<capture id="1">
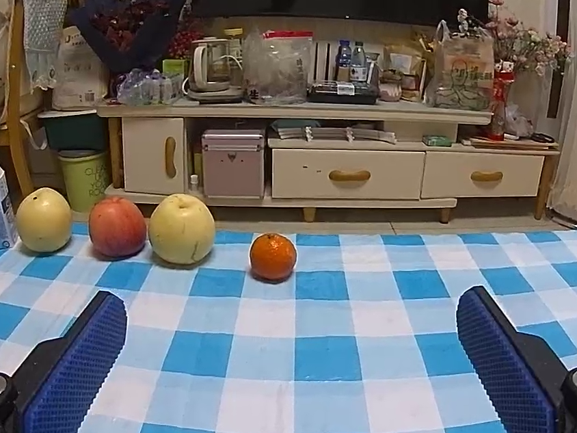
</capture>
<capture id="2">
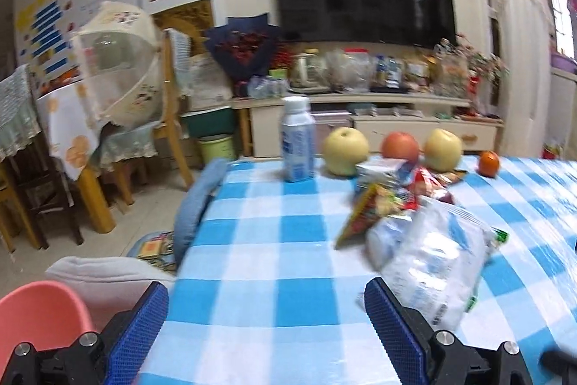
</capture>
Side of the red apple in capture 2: right.
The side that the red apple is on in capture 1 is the left.
